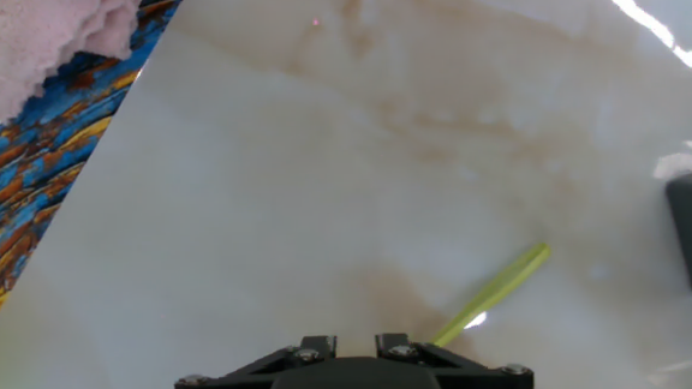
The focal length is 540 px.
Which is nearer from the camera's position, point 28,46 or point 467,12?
point 28,46

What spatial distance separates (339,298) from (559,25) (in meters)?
0.206

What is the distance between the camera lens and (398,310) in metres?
0.331

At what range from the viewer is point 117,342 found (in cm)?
33.2

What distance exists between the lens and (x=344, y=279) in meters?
0.329

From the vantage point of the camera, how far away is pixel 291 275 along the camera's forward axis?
0.329 metres

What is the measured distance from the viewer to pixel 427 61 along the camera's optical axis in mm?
318

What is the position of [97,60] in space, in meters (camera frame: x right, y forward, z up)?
(-0.142, 0.318, 0.077)

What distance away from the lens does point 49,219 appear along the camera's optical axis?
0.326m

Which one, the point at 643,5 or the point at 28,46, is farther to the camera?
the point at 643,5

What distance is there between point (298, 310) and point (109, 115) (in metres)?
0.159

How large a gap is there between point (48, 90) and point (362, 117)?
0.594 feet

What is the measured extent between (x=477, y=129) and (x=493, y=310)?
4.38 inches

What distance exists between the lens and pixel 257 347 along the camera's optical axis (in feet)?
1.091

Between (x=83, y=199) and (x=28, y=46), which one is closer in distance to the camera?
(x=28, y=46)

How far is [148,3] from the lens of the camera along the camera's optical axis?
31.5 cm

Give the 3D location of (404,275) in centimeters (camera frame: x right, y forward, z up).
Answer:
(3.6, 32.9, -4.9)

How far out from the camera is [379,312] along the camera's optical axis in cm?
33.1

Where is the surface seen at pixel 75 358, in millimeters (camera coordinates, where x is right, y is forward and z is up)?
(-165, 333, -100)

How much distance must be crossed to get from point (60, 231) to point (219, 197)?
0.096 m

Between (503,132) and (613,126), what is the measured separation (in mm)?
65
